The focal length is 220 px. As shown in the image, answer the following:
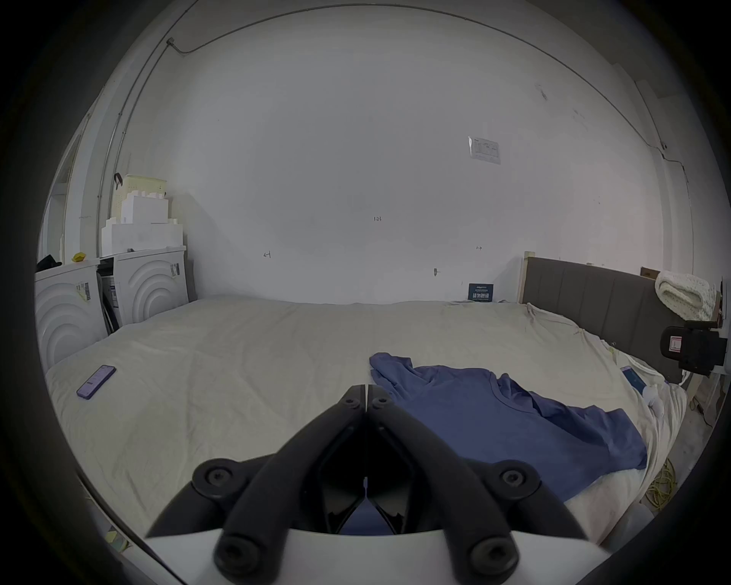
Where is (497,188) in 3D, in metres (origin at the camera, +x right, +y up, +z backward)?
(0.804, 0.643, -1.067)

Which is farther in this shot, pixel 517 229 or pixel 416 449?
pixel 517 229

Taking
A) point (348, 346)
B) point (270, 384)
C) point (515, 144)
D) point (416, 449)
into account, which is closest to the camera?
point (416, 449)

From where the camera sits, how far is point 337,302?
1.23 metres

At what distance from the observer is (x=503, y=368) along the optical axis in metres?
0.49

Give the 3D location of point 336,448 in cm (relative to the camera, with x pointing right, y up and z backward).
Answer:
(-1.0, -5.5, -6.4)

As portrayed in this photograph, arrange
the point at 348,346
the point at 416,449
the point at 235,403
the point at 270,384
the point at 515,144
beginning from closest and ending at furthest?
the point at 416,449, the point at 235,403, the point at 270,384, the point at 348,346, the point at 515,144

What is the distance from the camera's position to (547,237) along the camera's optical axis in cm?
110.6

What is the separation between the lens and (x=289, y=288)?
1.22m

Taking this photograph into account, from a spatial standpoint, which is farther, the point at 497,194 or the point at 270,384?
the point at 497,194

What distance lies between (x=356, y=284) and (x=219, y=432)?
3.288ft

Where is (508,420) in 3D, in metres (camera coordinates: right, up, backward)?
(0.277, -0.246, -0.311)

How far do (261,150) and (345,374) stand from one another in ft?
4.41

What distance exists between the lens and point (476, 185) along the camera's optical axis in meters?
1.07

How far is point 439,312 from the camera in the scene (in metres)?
0.98

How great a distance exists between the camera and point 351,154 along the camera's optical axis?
1051 mm

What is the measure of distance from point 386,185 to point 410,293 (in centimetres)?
62.2

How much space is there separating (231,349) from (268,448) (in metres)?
0.39

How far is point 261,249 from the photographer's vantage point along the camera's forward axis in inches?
46.16

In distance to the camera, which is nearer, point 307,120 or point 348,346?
point 348,346

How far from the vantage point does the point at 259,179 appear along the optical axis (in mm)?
1081

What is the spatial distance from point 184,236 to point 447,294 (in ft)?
6.02

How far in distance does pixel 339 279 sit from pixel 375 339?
22.90 inches
